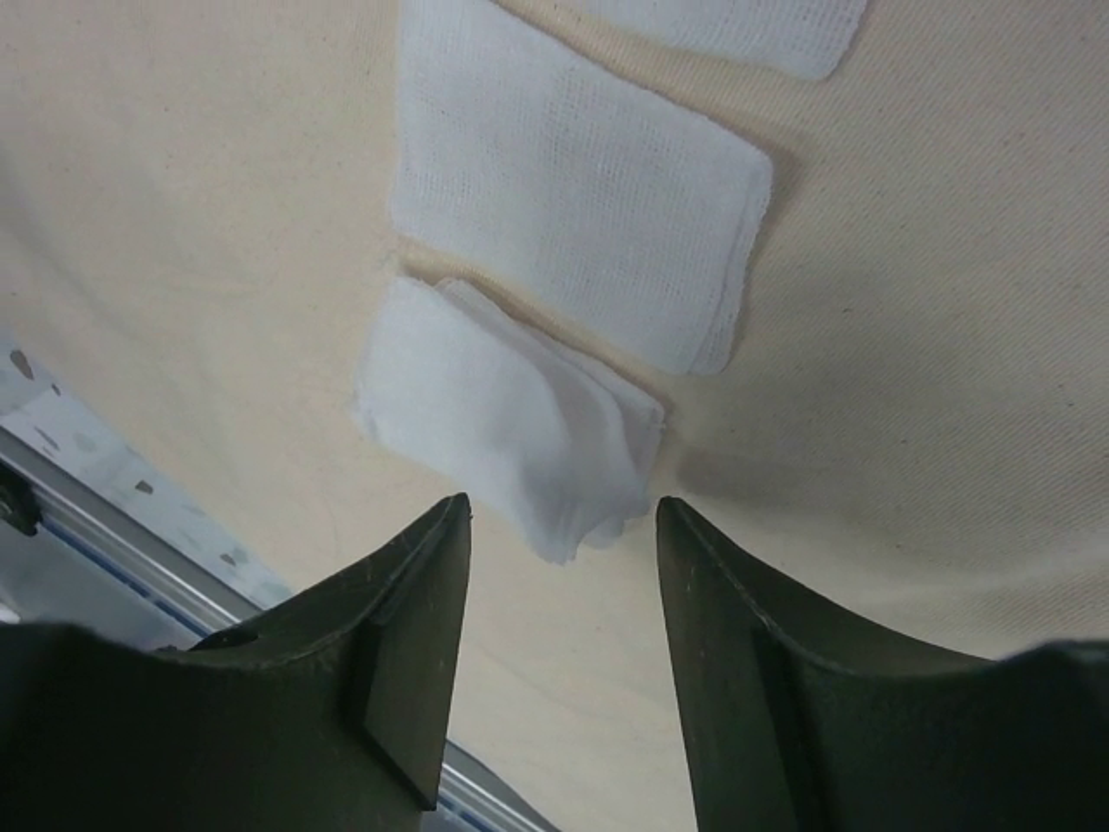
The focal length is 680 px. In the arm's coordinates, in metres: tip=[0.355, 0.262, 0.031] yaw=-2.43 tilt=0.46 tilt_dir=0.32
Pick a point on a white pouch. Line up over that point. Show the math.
White pouch: at (791, 35)
Going straight down, the gripper lands at: (564, 504)
Error right in the image ≈ 0.028 m
Error up in the image ≈ 0.092 m
Image right, in the arm's axes = (cos(yaw), sin(yaw)) = (cos(-2.43), sin(-2.43)) = (-0.757, -0.653)
Image up, in the arm's axes = (-sin(yaw), cos(yaw)) = (0.653, -0.757)
Move = error right × image right + error up × image up = 0.028 × (-0.757, -0.653) + 0.092 × (0.653, -0.757) = (0.039, -0.088) m
New position = tip + move = (0.355, 0.262) + (0.039, -0.088) = (0.394, 0.174) m
Length of the move = √(0.039² + (-0.088)²) = 0.096 m
Lined up before moving (within 0.02 m)? 0.096 ≥ 0.02, so no
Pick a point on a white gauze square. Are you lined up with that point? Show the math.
White gauze square: at (602, 198)
Going straight down, the gripper lands at: (564, 504)
Error right in the image ≈ 0.001 m
Error up in the image ≈ 0.065 m
Image right, in the arm's axes = (cos(yaw), sin(yaw)) = (cos(-2.43), sin(-2.43)) = (-0.757, -0.653)
Image up, in the arm's axes = (-sin(yaw), cos(yaw)) = (0.653, -0.757)
Move = error right × image right + error up × image up = 0.001 × (-0.757, -0.653) + 0.065 × (0.653, -0.757) = (0.042, -0.050) m
New position = tip + move = (0.355, 0.262) + (0.042, -0.050) = (0.397, 0.212) m
Length of the move = √(0.042² + (-0.050)²) = 0.065 m
Lined up (within 0.02 m)? 0.065 ≥ 0.02, so no
